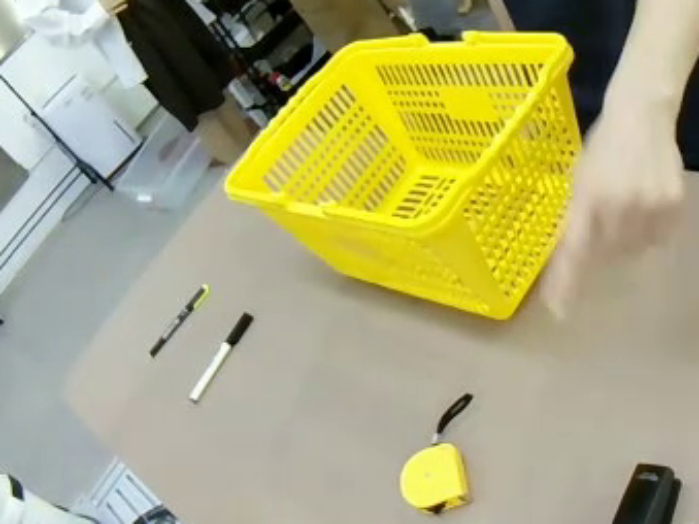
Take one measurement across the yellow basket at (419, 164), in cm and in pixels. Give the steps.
Real size ≈ 27.4 cm
Opposite edges: (369, 282), (440, 44)
Size in the image = √((440 - 369)² + (282 - 44)²) = 248 px
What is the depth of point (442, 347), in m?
0.78
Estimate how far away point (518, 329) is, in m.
0.74
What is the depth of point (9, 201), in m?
3.64
